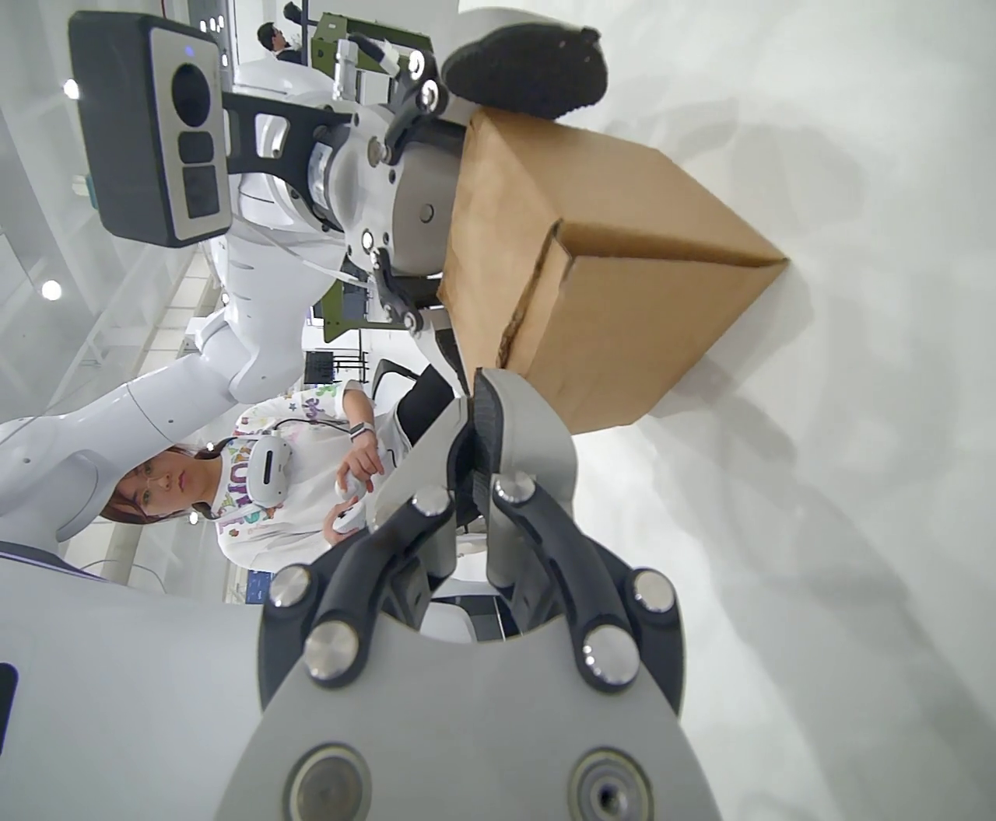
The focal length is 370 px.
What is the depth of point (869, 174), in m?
0.083
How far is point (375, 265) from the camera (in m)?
0.170
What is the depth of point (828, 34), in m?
0.086
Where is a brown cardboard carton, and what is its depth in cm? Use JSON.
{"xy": [593, 272], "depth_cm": 8.8}
